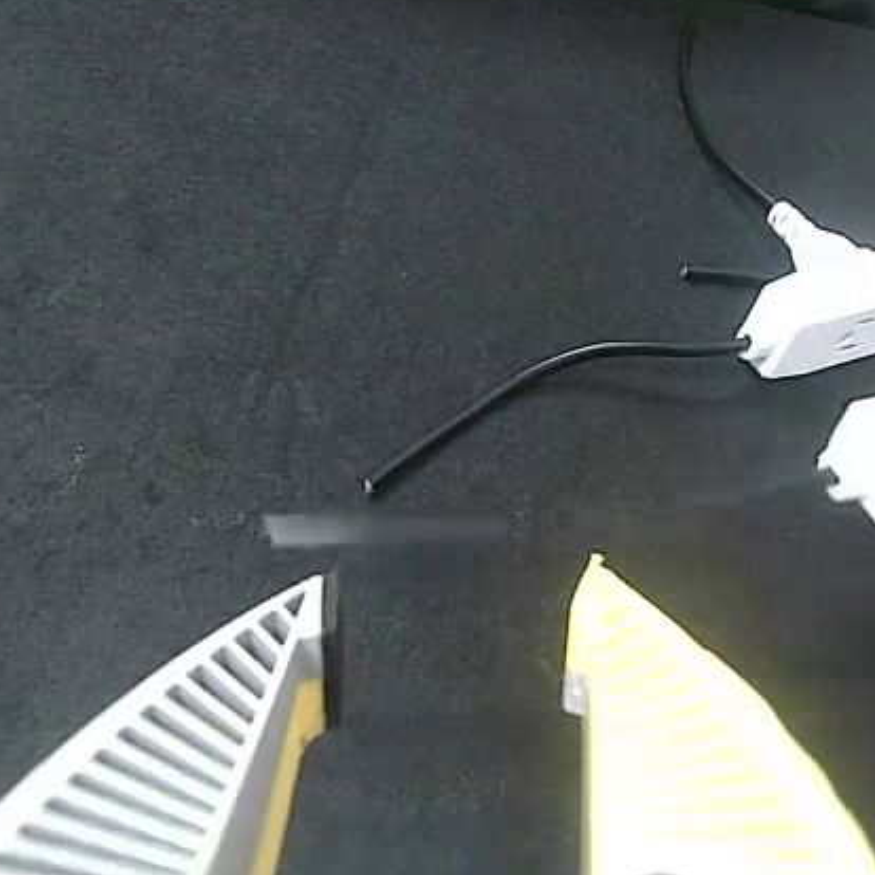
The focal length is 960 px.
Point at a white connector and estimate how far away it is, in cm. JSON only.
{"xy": [831, 313], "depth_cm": 27.7}
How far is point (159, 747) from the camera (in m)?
0.09
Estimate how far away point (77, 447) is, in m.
0.26
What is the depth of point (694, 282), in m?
0.31
